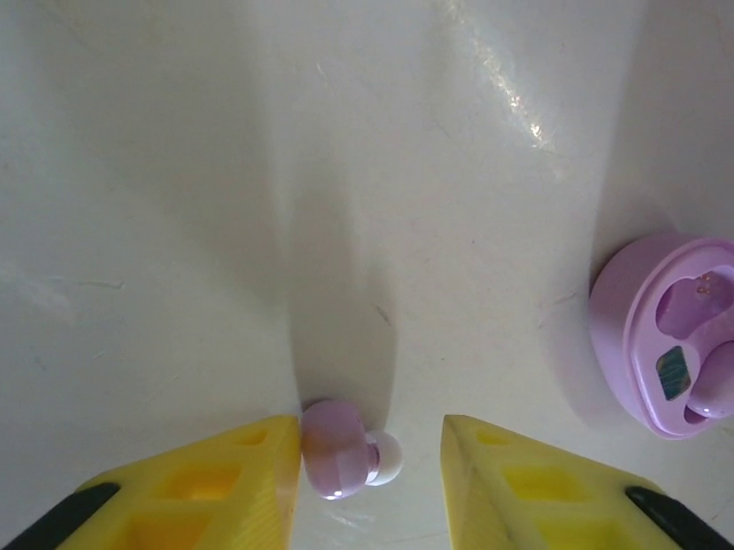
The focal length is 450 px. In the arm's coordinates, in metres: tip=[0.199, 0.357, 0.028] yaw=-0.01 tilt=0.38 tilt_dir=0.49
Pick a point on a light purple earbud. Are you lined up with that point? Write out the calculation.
Light purple earbud: pixel (337, 448)
Going straight down, the gripper lands at: (365, 426)
Error right in the picture ≈ -0.008 m
Error up in the picture ≈ -0.001 m
Picture right, in the arm's axes = (cos(yaw), sin(yaw)) = (cos(-0.01), sin(-0.01)) = (1.000, -0.010)
Picture up, in the arm's axes = (-sin(yaw), cos(yaw)) = (0.010, 1.000)
Move = error right × picture right + error up × picture up = -0.008 × (1.000, -0.010) + (-0.001) × (0.010, 1.000) = (-0.008, -0.001) m
New position = tip + move = (0.199, 0.357) + (-0.008, -0.001) = (0.191, 0.356) m
Distance to move = √((-0.008)² + (-0.001)²) = 0.008 m
Lined up (within 0.02 m)? 0.008 < 0.02, so yes
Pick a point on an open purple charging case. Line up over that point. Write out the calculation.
Open purple charging case: pixel (671, 337)
Going straight down, the gripper lands at: (365, 426)
Error right in the picture ≈ 0.075 m
Error up in the picture ≈ 0.015 m
Picture right, in the arm's axes = (cos(yaw), sin(yaw)) = (cos(-0.01), sin(-0.01)) = (1.000, -0.010)
Picture up, in the arm's axes = (-sin(yaw), cos(yaw)) = (0.010, 1.000)
Move = error right × picture right + error up × picture up = 0.075 × (1.000, -0.010) + 0.015 × (0.010, 1.000) = (0.075, 0.014) m
New position = tip + move = (0.199, 0.357) + (0.075, 0.014) = (0.274, 0.371) m
Distance to move = √(0.075² + 0.014²) = 0.076 m
Lined up already (within 0.02 m)? 0.076 ≥ 0.02, so no
